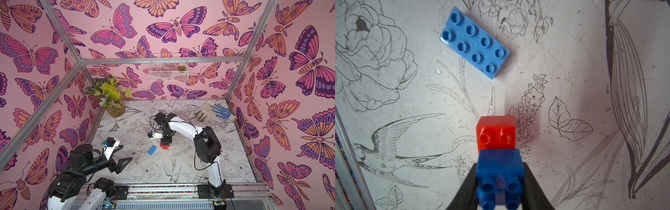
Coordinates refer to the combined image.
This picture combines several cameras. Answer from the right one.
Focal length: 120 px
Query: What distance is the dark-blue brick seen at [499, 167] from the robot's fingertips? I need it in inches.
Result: 0.8in
